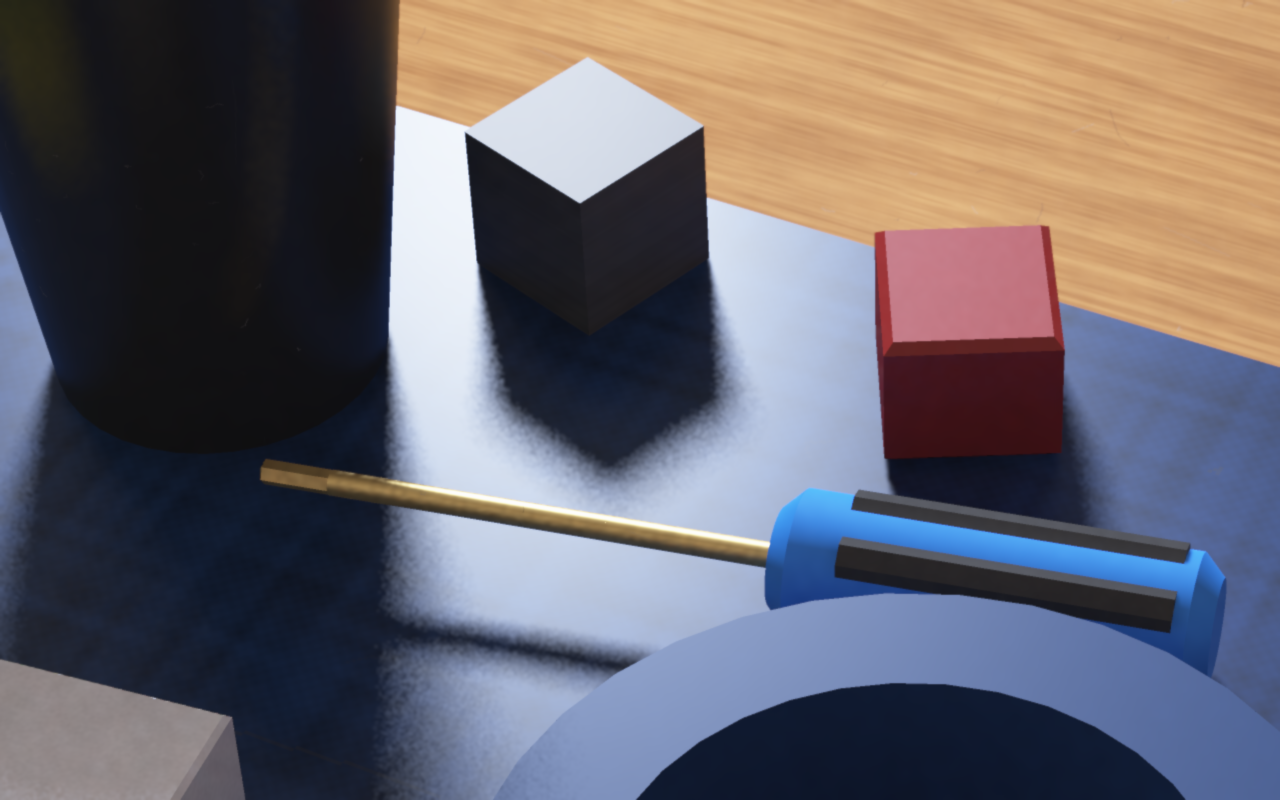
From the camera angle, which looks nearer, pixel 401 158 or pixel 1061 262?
pixel 401 158

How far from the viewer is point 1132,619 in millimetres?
509

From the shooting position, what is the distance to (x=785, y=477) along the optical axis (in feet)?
1.835

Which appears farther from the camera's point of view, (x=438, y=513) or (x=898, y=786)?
(x=438, y=513)

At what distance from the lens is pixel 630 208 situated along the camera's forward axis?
0.577 meters

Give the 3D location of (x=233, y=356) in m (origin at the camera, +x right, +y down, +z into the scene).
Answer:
(-0.057, -0.006, 0.554)

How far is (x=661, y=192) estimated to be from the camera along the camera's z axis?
1.906 feet

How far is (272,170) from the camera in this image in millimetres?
532

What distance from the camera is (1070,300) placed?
1.582 meters

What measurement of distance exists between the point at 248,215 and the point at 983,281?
0.104 metres

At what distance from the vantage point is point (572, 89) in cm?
58.9

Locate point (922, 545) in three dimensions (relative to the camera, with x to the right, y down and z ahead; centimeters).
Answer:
(3.7, 1.9, 51.8)

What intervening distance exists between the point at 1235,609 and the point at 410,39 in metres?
1.229

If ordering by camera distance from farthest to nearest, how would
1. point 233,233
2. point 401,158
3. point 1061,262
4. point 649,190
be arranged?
point 1061,262 → point 401,158 → point 649,190 → point 233,233

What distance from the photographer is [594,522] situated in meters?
0.536

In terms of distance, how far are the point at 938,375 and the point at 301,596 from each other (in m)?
0.094

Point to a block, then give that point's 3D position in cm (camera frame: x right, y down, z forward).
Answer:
(968, 342), at (4.5, -0.8, 54.6)

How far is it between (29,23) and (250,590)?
0.285 feet
